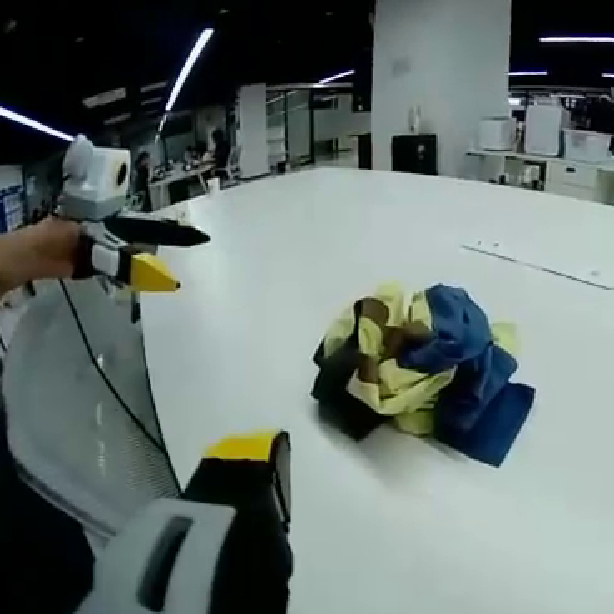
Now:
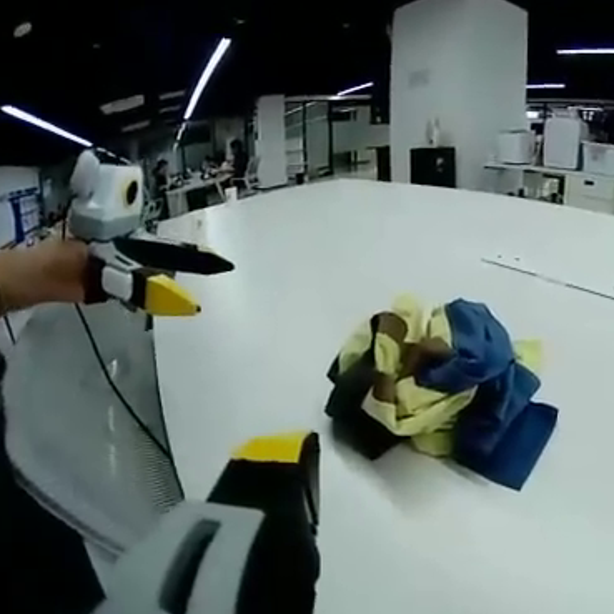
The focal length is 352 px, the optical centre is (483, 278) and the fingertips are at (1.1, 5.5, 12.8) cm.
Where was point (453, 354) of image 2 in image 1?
[433, 337]
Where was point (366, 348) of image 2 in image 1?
[350, 333]
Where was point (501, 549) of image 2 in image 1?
[482, 524]
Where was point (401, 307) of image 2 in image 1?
[384, 292]
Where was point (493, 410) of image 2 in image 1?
[471, 389]
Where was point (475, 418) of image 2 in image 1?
[454, 397]
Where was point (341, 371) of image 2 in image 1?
[327, 356]
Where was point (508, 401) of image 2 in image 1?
[486, 381]
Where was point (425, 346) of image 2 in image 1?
[406, 330]
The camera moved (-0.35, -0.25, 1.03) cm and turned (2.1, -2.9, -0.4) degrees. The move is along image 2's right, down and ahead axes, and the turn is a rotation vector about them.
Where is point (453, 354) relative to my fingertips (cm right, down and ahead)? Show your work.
Match in image 1: (433, 337)
Lens distortion: small
Without the rotation = (433, 337) rotated by (-2.1, 2.9, 0.4) degrees = (450, 350)
Parallax in y = 350 − 354 = -4 px, too small to triangulate
Depth by eye ≈ 26.1 cm
Right of the camera ≈ -2.2 cm
Down from the camera ≈ 5.8 cm
Offset = (right, down, depth) − fingertips = (-2.2, 5.8, 26.1) − (1.1, 5.5, 12.8) = (-3.3, 0.3, 13.3) cm
Between the fingers? no
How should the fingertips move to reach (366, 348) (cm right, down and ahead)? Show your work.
Match in image 1: (350, 333)
Lens distortion: small
Without the rotation = (350, 333) rotated by (-2.1, 2.9, 0.4) degrees = (369, 344)
Parallax in y = 344 − 348 = -4 px, too small to triangulate
Depth by eye ≈ 28.5 cm
Right of the camera ≈ -10.0 cm
Down from the camera ≈ 6.0 cm
Offset = (right, down, depth) − fingertips = (-10.0, 6.0, 28.5) − (1.1, 5.5, 12.8) = (-11.1, 0.5, 15.7) cm
Between the fingers? no
